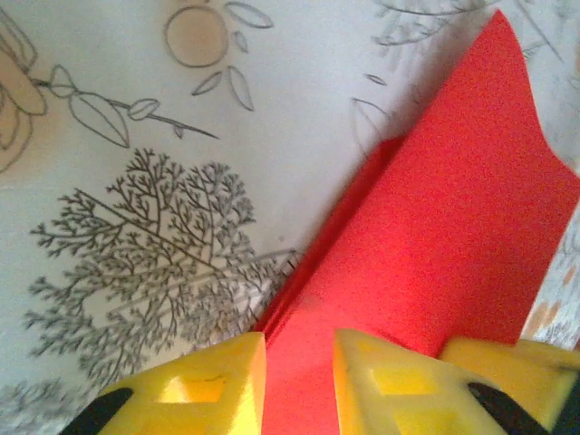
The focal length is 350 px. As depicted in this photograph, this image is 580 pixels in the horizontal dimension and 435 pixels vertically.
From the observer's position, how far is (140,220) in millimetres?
75

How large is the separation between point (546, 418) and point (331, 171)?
4.05 inches

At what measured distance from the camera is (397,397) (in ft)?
0.197

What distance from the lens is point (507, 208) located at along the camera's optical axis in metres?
0.150

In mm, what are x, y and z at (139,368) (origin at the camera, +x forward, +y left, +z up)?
(86, 38, -37)

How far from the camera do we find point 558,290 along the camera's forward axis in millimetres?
304

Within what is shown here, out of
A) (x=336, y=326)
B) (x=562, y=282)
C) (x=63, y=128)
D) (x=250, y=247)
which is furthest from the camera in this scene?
(x=562, y=282)

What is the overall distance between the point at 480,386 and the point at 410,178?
0.233 feet

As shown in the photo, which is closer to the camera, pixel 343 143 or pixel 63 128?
pixel 63 128

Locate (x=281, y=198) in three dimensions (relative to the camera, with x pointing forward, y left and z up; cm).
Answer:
(9.4, 0.3, 0.5)

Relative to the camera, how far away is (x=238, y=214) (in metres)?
0.088

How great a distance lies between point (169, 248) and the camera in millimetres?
81

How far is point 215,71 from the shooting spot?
7.3 cm

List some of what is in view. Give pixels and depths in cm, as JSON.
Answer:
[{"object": "paper", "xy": [453, 208], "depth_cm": 13.2}]

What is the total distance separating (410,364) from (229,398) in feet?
0.119

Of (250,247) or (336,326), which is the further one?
(336,326)

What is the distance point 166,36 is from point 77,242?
0.043 meters

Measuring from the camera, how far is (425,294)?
0.439ft
